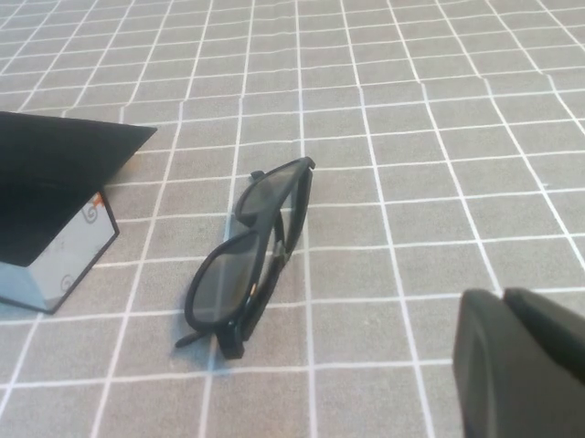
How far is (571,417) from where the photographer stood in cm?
6.9

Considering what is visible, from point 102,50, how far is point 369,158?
0.326 meters

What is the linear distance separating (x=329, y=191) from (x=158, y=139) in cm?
15.0

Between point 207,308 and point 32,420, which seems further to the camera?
point 207,308

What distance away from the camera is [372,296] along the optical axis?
0.292 metres

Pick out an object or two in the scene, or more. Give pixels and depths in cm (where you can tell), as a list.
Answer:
- glasses (249, 256)
- case (55, 220): 30.6 cm

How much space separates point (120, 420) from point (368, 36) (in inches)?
16.63

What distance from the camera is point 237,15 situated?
1.983ft

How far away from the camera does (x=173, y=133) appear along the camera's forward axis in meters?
0.432

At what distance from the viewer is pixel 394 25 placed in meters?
0.550

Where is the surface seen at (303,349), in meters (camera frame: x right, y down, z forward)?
(0.009, 0.061, 0.270)

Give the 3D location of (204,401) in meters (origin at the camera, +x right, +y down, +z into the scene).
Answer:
(-0.037, 0.081, 0.253)

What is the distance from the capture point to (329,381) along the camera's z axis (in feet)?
0.840

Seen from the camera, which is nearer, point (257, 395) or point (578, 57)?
point (257, 395)

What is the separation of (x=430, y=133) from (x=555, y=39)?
0.193m

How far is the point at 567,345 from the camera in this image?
0.091m

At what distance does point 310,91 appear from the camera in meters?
0.465

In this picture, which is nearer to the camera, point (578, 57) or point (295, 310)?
point (295, 310)
